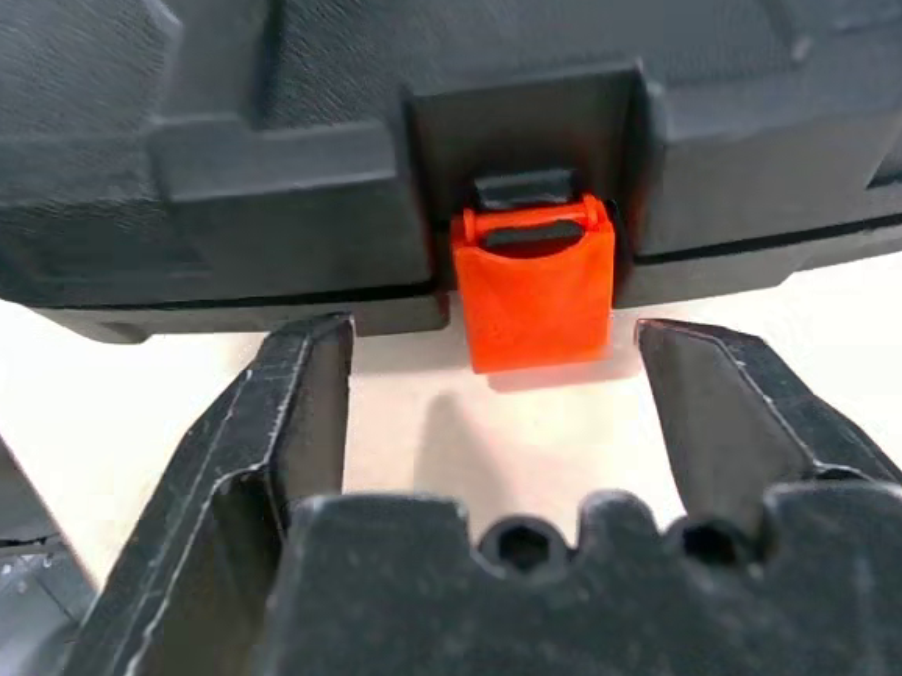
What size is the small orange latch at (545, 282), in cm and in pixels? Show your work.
True size ≈ 2.5 cm
Opposite edges: (460, 293), (612, 275)
Size in the image = √((612 - 460)² + (293 - 275)²) = 153 px
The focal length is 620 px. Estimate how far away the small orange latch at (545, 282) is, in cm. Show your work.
Distance = focal length × true size / size in the image = 620 × 2.5 / 153 = 10.1 cm
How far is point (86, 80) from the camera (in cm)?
9.5
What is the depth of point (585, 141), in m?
0.094
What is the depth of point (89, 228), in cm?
9.5
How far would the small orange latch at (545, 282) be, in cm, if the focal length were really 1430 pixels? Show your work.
Distance = focal length × true size / size in the image = 1430 × 2.5 / 153 = 23.4 cm
